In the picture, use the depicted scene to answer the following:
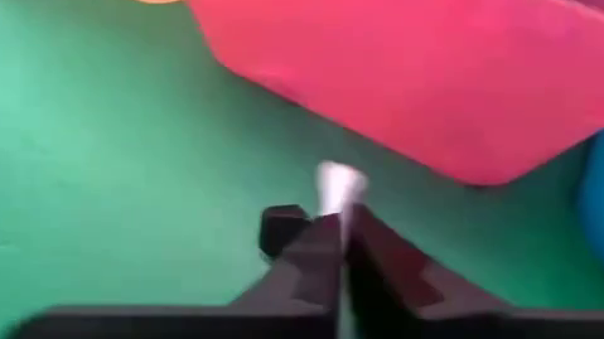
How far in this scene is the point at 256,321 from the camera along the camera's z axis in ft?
0.112

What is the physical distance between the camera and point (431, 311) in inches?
2.23

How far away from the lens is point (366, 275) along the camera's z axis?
85mm

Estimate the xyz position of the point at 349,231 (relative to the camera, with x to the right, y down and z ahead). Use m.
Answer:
(0.011, 0.014, 0.095)

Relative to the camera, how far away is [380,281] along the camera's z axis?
0.244 feet

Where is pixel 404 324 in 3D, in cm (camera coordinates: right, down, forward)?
(1.6, 2.4, 6.4)

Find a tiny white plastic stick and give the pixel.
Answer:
[341, 187]

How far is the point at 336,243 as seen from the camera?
3.26 inches

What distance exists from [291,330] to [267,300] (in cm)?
2.8

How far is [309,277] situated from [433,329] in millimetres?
21

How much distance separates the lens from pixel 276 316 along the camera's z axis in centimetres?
3.4

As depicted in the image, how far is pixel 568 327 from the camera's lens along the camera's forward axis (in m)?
0.034

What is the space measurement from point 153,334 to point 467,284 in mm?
49

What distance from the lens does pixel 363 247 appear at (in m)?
0.084
